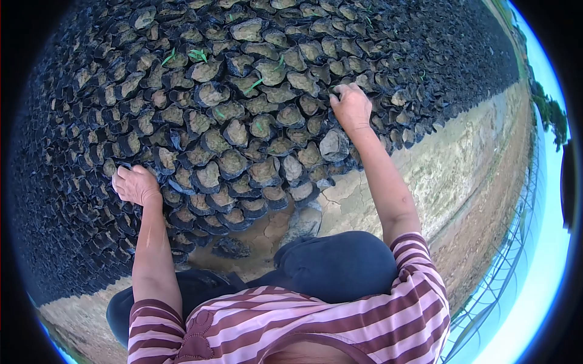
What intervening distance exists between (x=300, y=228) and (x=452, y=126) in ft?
3.22

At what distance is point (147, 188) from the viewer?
34.1 centimetres

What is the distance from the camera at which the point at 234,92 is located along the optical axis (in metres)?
0.35

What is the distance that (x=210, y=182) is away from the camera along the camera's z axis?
42.3cm

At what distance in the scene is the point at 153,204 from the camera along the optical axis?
0.32 meters

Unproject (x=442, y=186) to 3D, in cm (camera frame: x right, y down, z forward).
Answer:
(85.0, 0.2, 80.4)

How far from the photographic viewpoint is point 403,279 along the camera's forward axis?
6.27 inches

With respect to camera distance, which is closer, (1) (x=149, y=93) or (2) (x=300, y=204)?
(1) (x=149, y=93)

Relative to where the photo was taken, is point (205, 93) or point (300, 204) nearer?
point (205, 93)

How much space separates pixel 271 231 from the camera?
1.885ft

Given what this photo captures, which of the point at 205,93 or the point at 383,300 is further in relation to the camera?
the point at 205,93

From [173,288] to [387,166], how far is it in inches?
18.19

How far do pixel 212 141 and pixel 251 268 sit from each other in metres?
0.45

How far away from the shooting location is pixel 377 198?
36.2cm

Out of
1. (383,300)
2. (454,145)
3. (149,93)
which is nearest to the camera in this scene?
(383,300)

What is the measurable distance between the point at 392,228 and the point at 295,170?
26.8 centimetres

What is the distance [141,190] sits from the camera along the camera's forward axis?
33.4cm

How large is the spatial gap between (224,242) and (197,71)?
47.3 centimetres

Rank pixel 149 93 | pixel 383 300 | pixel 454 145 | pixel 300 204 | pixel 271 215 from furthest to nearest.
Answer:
pixel 454 145
pixel 271 215
pixel 300 204
pixel 149 93
pixel 383 300

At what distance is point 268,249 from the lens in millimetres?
595

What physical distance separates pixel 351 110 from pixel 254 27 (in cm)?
30.6

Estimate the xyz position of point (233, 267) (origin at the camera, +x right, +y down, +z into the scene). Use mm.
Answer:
(-204, 284, 583)

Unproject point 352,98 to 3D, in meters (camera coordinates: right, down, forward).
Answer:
(0.126, -0.184, 0.349)
